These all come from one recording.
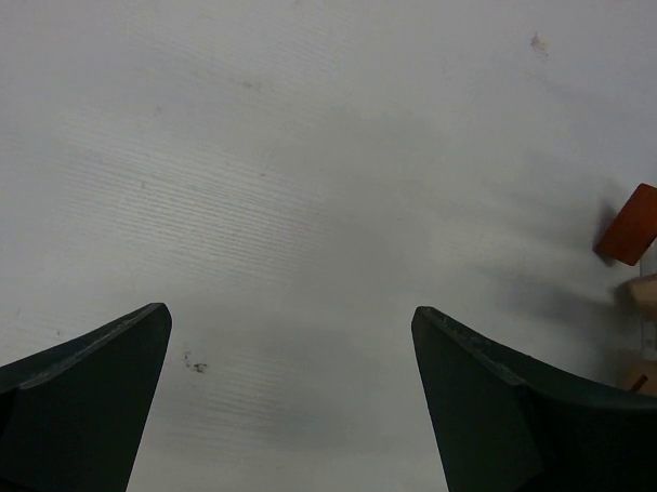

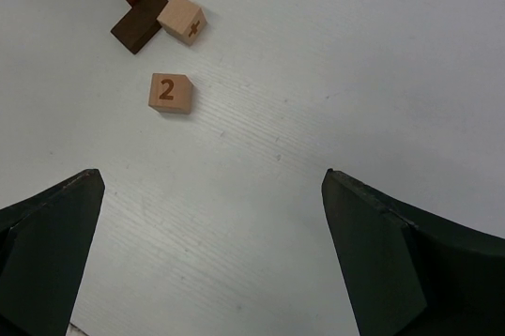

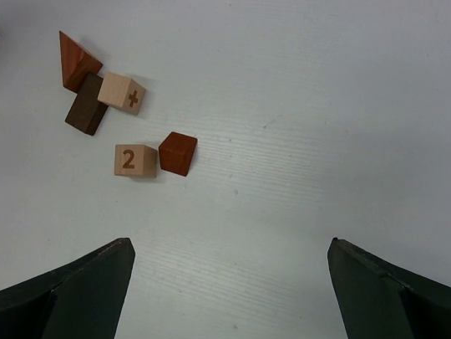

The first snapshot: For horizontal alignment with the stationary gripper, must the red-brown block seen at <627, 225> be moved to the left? yes
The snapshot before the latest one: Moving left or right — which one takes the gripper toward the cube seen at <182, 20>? left
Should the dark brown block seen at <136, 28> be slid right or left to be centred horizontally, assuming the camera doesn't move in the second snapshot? right
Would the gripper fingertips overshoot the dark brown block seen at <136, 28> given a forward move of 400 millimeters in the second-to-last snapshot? yes
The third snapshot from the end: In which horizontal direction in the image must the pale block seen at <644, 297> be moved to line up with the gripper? left
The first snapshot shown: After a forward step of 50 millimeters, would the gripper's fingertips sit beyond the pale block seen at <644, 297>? no
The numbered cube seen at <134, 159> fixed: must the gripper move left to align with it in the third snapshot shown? yes
